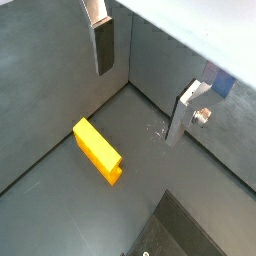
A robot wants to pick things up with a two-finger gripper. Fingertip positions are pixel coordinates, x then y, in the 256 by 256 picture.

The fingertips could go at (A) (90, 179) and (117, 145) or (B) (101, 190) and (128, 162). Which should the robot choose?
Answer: A

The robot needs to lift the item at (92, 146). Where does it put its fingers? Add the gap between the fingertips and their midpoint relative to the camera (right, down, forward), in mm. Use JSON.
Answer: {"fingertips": [[86, 168], [107, 139]], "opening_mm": 60, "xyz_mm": [-53, 35, 302]}

